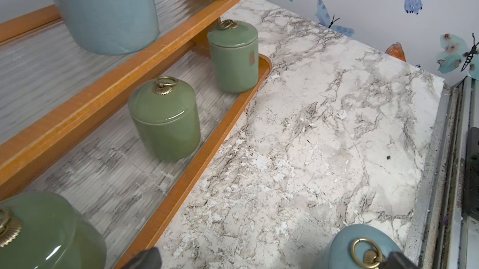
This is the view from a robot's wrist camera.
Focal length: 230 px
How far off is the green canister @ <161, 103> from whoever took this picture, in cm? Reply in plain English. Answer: The green canister @ <161, 103> sits about 26.1 cm away.
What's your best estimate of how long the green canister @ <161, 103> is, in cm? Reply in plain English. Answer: Estimated 9.7 cm.
